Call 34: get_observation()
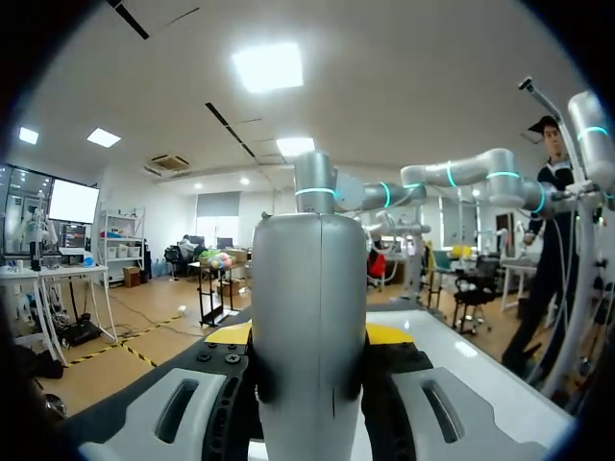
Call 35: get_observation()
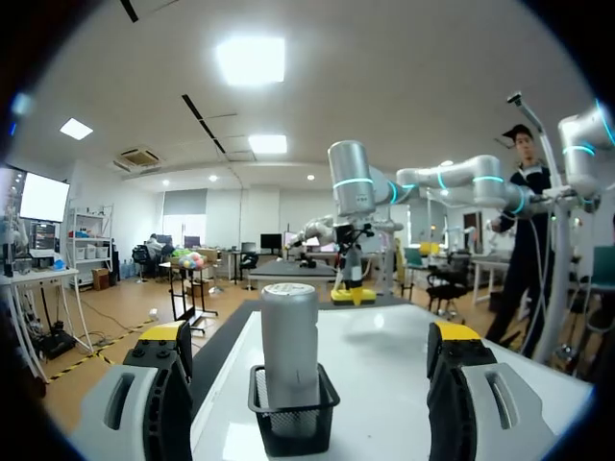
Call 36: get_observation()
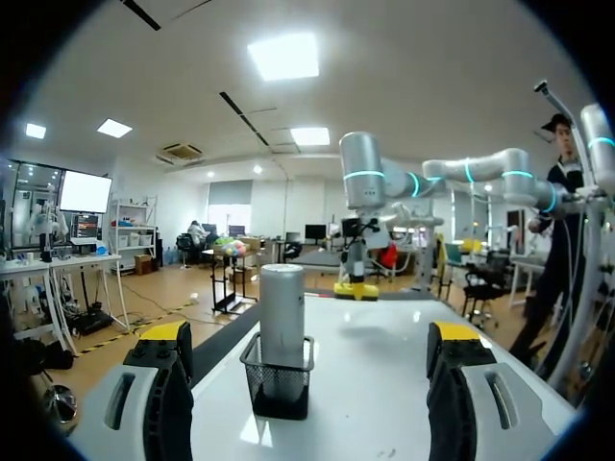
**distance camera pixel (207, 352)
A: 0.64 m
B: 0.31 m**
B

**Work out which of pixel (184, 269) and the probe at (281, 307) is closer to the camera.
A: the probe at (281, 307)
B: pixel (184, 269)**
A

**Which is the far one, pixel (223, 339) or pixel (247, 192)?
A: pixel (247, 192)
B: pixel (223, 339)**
A

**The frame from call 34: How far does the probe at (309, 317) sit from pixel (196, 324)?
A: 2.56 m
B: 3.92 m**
A

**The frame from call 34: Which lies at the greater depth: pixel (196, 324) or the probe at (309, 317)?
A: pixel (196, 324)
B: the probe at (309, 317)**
A

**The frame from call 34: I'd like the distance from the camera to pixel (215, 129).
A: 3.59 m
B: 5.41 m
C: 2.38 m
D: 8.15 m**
C

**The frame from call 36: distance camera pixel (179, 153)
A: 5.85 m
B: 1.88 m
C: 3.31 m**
C

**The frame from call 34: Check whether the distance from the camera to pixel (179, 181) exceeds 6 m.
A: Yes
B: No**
B

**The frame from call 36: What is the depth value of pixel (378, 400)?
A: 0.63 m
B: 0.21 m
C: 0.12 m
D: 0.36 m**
B

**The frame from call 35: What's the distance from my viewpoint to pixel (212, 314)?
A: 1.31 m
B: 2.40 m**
B

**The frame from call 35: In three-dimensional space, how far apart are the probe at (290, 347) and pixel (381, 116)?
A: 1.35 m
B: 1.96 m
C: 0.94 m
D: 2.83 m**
D

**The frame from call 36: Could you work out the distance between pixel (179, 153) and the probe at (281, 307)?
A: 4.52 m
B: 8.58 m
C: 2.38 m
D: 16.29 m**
A

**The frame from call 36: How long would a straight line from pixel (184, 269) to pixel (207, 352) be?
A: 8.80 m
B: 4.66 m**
B

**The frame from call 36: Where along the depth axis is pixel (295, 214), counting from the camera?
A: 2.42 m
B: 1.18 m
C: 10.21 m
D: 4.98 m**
D

